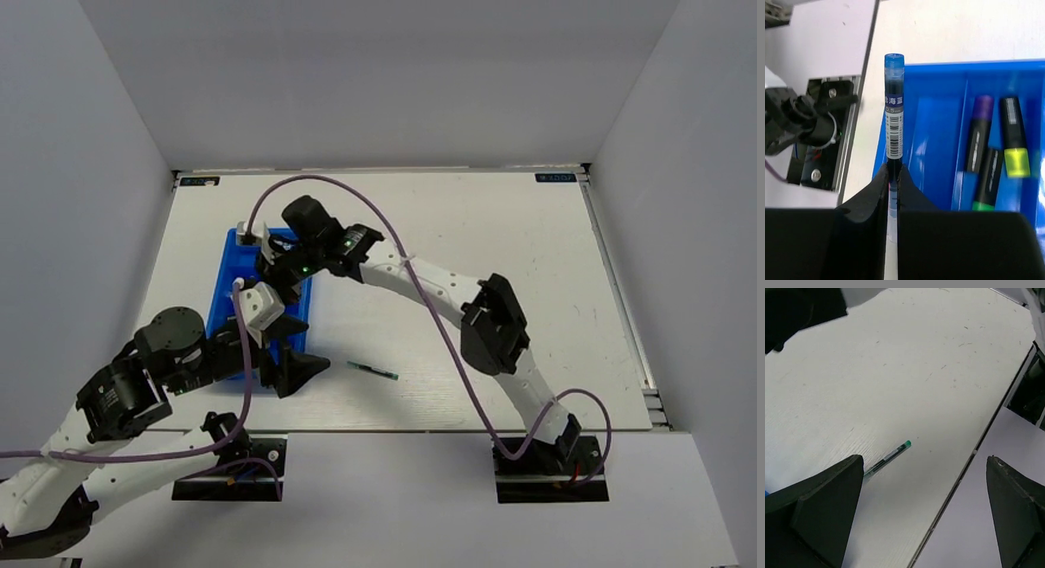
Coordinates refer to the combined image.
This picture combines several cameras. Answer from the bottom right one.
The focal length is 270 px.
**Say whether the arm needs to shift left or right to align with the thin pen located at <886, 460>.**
Left, as far as I can tell.

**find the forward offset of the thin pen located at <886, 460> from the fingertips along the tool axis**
Estimated 17.1 centimeters.

